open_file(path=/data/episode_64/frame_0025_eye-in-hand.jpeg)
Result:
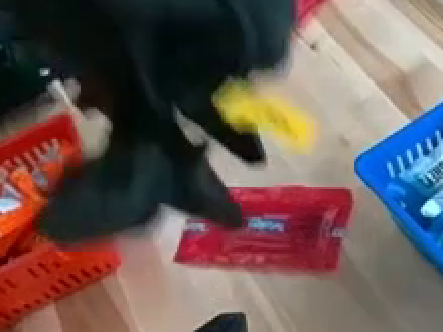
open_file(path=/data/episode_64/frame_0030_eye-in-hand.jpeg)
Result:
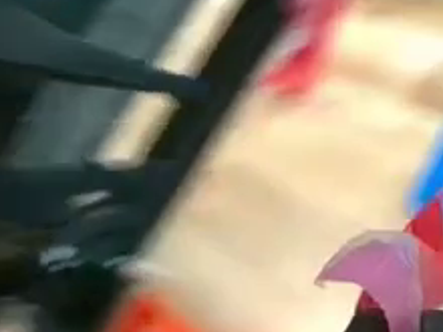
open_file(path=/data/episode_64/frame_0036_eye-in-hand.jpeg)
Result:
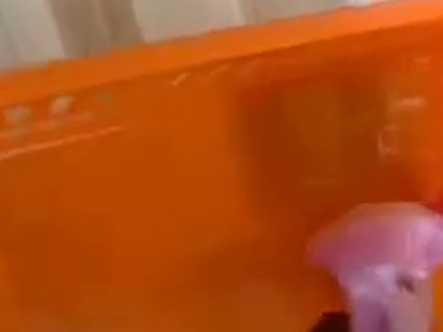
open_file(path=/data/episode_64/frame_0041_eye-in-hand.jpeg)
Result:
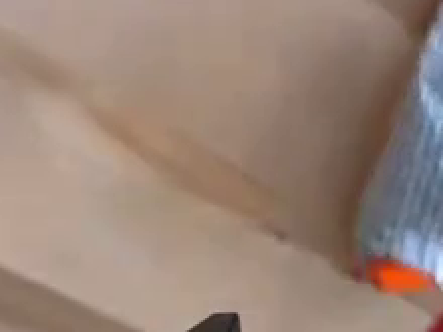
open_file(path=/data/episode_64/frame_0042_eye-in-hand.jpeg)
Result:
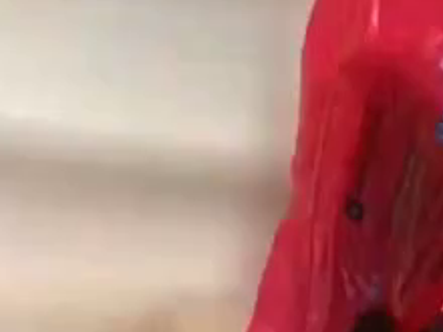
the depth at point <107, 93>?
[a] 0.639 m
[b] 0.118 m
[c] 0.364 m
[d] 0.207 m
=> [b] 0.118 m
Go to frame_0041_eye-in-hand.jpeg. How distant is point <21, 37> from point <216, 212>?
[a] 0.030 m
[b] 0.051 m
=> [b] 0.051 m
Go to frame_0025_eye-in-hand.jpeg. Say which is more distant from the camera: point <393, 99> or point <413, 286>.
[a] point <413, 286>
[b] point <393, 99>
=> [b] point <393, 99>
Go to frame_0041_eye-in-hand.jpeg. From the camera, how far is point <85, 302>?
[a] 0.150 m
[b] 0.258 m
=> [a] 0.150 m
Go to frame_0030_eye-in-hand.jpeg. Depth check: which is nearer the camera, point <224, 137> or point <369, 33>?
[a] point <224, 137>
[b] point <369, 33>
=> [b] point <369, 33>
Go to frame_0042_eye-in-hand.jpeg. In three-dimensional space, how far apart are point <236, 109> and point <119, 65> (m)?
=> 0.021 m
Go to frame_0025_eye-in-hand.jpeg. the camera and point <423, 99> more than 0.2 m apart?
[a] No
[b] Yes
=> [b] Yes
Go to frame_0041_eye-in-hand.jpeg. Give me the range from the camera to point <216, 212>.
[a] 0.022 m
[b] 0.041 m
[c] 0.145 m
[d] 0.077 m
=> [c] 0.145 m
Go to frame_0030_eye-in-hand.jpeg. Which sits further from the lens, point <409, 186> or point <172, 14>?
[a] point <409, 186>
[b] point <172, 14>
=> [b] point <172, 14>
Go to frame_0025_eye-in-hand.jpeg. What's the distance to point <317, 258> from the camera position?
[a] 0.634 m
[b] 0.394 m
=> [b] 0.394 m
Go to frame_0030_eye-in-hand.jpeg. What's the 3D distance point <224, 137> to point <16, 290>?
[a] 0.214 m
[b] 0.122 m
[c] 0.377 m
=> [a] 0.214 m
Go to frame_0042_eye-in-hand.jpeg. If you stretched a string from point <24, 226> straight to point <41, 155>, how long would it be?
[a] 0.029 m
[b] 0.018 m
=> [b] 0.018 m
